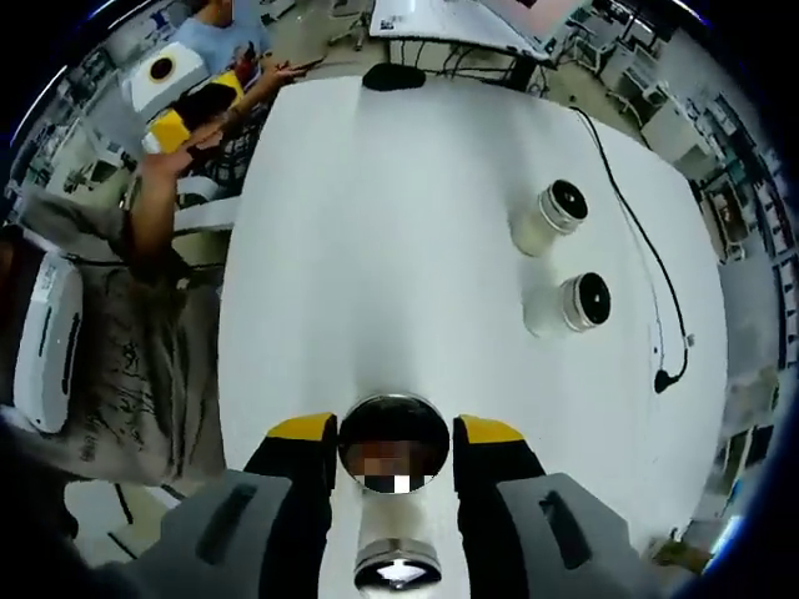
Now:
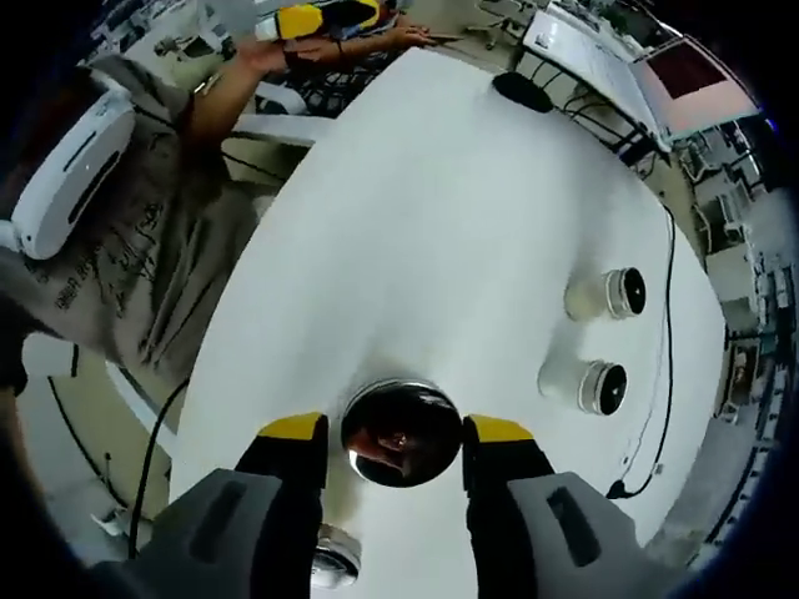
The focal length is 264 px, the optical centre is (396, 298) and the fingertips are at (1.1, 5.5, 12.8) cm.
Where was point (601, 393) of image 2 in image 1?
[583, 308]
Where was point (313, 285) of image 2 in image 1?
[290, 343]
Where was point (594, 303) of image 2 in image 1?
[544, 230]
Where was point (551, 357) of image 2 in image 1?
[527, 297]
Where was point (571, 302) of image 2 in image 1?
[521, 241]
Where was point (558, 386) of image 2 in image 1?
[544, 321]
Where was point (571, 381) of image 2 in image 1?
[552, 310]
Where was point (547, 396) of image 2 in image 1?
[538, 334]
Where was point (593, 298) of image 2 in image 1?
[541, 226]
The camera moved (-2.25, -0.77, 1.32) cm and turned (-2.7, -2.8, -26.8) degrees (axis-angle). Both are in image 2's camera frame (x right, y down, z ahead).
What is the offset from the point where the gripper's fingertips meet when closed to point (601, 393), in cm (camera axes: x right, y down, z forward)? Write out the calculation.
In image 1: (583, 308)
Lens distortion: too large to triangulate
Depth ≈ 14.6 cm
Right of the camera ≈ 15.6 cm
Down from the camera ≈ 7.3 cm
From the fingertips = (right, down, depth) − fingertips = (15.6, 7.3, 14.6) − (1.1, 5.5, 12.8) = (14.5, 1.8, 1.8) cm
Would closing now pinch that exact spot? no
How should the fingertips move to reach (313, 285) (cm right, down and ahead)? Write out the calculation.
In image 1: (290, 343)
Lens distortion: too large to triangulate
Depth ≈ 23.0 cm
Right of the camera ≈ -7.4 cm
Down from the camera ≈ -1.2 cm
From the fingertips = (right, down, depth) − fingertips = (-7.4, -1.2, 23.0) − (1.1, 5.5, 12.8) = (-8.5, -6.7, 10.2) cm
Would closing now pinch that exact spot? no
